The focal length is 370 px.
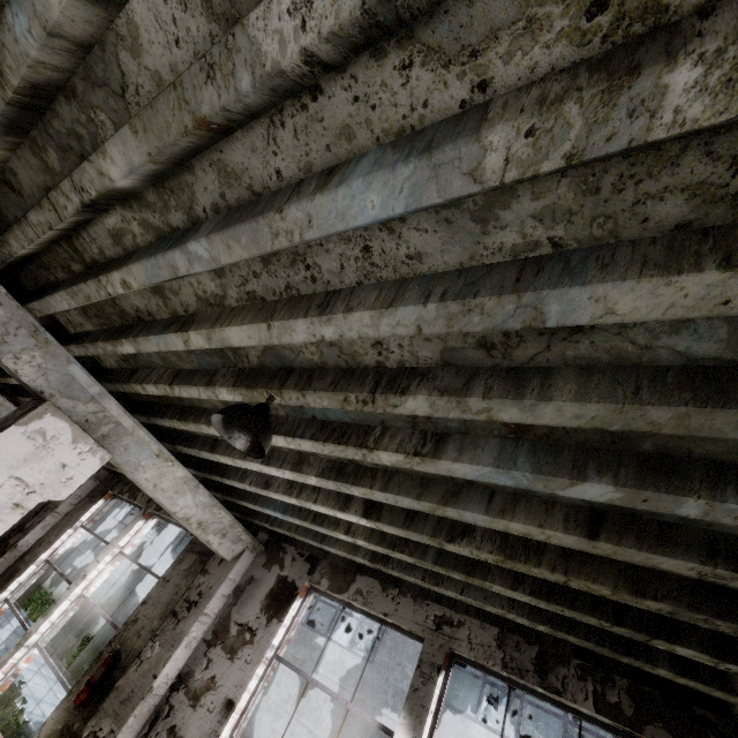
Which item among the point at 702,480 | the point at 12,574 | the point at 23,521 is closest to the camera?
the point at 702,480

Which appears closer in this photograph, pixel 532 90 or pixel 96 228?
pixel 532 90

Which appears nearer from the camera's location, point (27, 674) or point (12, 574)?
point (12, 574)

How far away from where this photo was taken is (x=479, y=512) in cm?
240

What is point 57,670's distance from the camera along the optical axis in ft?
17.5

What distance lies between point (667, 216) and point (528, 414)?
2.87 feet

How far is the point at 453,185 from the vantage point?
45.9 inches

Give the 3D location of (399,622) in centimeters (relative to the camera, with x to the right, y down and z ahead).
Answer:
(33, 275, 402)

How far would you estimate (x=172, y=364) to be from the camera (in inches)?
137

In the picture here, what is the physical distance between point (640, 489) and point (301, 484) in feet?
10.0

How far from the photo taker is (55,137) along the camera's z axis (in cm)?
213

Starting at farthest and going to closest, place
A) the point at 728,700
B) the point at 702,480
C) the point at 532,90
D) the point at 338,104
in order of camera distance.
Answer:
the point at 728,700 → the point at 702,480 → the point at 338,104 → the point at 532,90

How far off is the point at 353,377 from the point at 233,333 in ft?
2.68

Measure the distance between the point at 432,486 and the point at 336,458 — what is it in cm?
92

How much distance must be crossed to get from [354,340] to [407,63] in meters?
1.25

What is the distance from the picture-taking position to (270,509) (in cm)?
461

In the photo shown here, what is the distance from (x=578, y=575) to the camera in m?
2.37

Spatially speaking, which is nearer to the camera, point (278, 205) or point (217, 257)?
point (278, 205)

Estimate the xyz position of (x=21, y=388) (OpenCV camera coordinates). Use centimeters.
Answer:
(-741, 41, 786)

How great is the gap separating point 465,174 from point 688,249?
685mm

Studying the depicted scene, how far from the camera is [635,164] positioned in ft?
3.49

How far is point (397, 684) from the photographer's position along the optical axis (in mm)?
11898

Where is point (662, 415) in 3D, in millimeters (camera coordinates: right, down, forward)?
(1079, 172, 1356)
